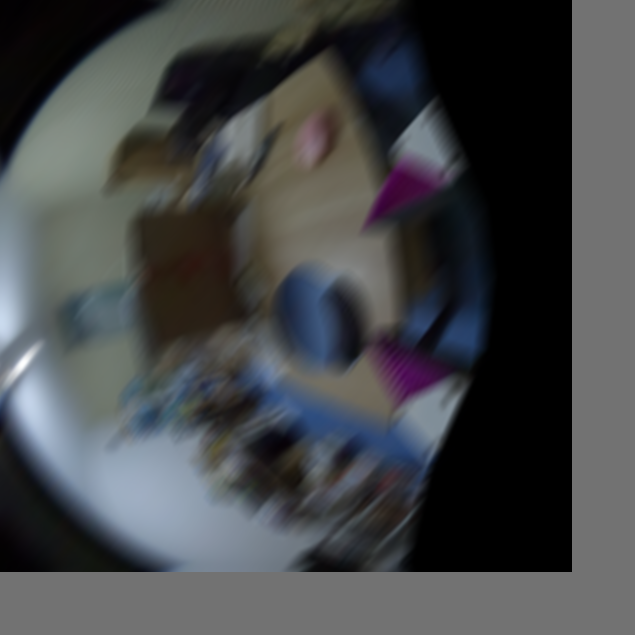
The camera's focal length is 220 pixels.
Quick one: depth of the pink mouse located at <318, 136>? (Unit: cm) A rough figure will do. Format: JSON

{"answer_cm": 32}

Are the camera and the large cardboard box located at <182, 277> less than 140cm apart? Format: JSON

{"answer": true}

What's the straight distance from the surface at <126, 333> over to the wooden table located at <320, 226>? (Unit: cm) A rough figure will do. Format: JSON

{"answer_cm": 395}

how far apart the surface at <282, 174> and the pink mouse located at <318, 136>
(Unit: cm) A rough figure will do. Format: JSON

{"answer_cm": 15}

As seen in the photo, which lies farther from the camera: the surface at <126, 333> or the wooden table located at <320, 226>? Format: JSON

{"answer": "surface at <126, 333>"}

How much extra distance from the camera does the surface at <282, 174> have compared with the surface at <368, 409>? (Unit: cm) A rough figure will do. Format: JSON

{"answer_cm": 7}

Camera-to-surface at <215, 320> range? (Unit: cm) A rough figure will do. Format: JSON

{"answer_cm": 65}

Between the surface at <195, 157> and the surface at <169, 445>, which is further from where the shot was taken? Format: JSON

{"answer": "surface at <169, 445>"}

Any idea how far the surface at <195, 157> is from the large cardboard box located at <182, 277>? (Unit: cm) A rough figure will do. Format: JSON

{"answer_cm": 170}

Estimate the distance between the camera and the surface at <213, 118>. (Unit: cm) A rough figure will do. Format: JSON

{"answer_cm": 108}

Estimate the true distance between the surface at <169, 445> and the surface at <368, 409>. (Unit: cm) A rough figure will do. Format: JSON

{"answer_cm": 347}

